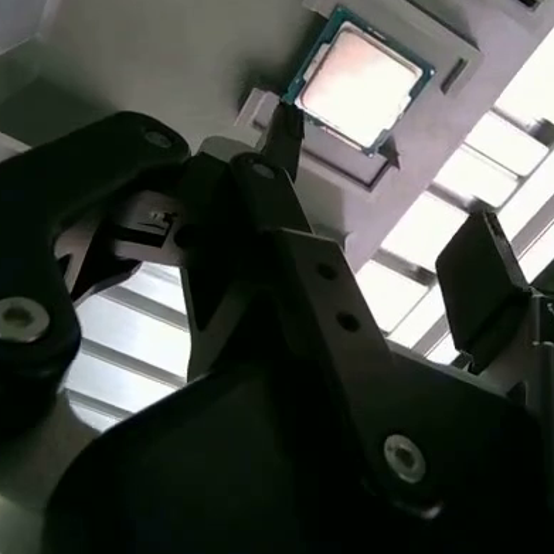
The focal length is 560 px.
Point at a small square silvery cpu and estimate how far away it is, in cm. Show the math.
Position in the image: (356, 82)
Endpoints: (310, 53), (401, 115)
Size in the image = √((401 − 310)² + (115 − 53)²) = 110 px
True size ≈ 3.6 cm
Depth = focal length × true size ÷ size in the image = 560 × 3.6 ÷ 110 = 18.3 cm
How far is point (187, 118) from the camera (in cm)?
20.1
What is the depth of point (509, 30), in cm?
18.3
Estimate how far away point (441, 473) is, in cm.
6.5
